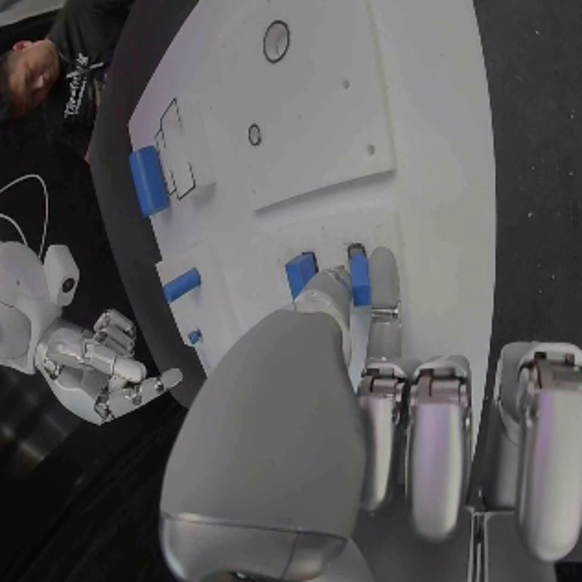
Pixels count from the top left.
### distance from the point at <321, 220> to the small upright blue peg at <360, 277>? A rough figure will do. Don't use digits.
Four centimetres.

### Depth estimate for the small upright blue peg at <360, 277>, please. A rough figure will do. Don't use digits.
Fourteen centimetres.

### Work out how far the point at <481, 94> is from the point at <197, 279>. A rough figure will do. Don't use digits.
Twenty-six centimetres.

